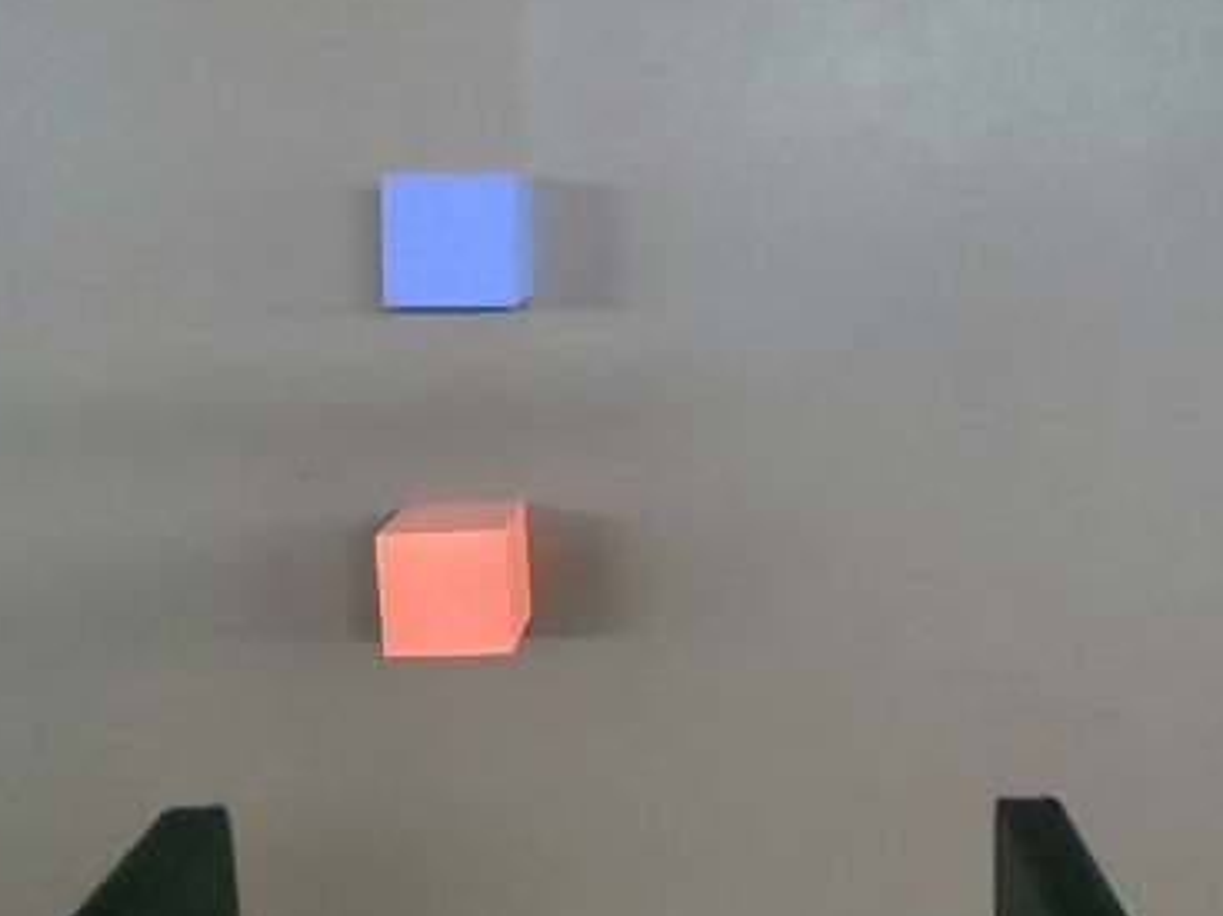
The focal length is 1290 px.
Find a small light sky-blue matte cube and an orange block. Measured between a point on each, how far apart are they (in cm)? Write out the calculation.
Small light sky-blue matte cube: at (451, 224), depth ≈ 58.3 cm
Orange block: at (451, 564), depth ≈ 60.6 cm
Offset across the image ≈ 15.7 cm
Depth offset = 60.6 - 58.3 = 2.3 cm
Straight-line distance = √(offset across the image² + depth offset²) = √(15.7² + 2.3²) = 15.9 cm
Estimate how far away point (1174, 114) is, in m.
0.626
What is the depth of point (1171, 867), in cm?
67.7
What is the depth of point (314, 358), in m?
0.654
